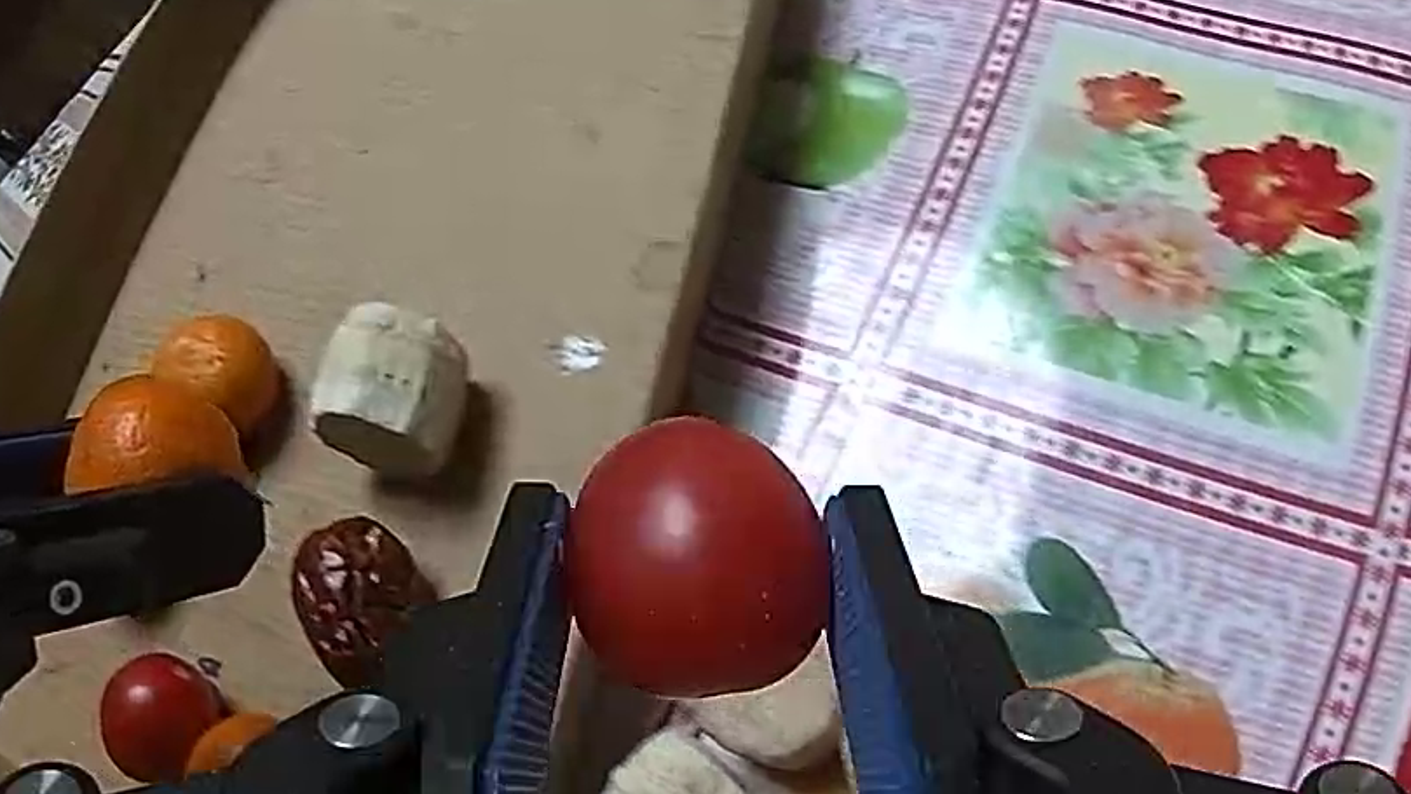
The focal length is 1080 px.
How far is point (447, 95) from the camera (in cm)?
31.4
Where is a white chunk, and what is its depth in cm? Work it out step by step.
Pixel: (395, 374)
Edge pixels: (320, 366), (462, 414)
Size in the image = √((462 − 320)² + (414 − 366)²) = 150 px
True size ≈ 3.4 cm
Distance from the camera = focal length × true size / size in the image = 1080 × 3.4 / 150 = 24.5 cm
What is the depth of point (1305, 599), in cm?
17.7
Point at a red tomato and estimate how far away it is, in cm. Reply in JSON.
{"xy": [695, 547], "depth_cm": 10.5}
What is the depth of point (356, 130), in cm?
31.6
